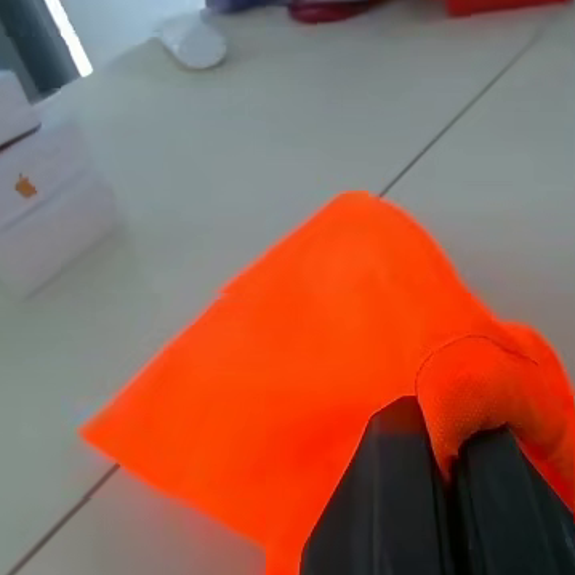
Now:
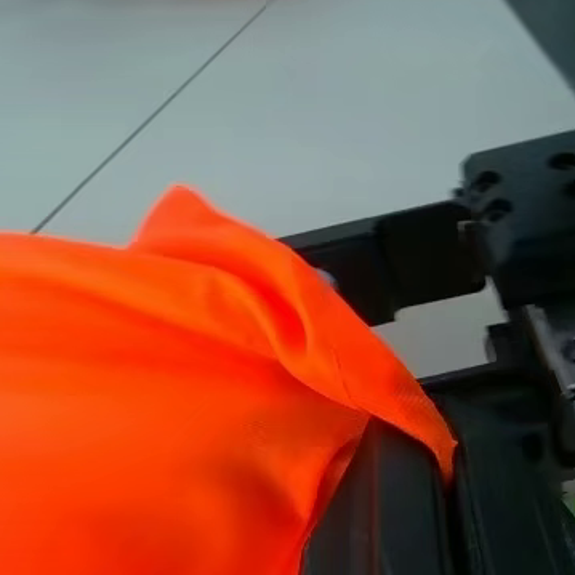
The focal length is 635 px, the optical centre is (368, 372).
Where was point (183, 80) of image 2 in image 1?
[460, 102]
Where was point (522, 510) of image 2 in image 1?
on the gripper
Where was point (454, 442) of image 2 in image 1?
on the gripper
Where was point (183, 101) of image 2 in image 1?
[462, 122]
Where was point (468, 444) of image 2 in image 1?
on the gripper
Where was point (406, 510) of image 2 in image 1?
on the gripper
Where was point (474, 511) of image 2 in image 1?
on the gripper
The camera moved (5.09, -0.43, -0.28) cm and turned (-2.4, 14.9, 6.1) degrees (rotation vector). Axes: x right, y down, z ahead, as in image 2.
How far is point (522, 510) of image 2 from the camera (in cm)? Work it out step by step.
Same point in image 1: it moves with the camera, so can't triangulate
Estimated depth: about 6.8 cm
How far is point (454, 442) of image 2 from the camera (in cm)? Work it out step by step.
Same point in image 1: it moves with the camera, so can't triangulate
Estimated depth: about 8.1 cm
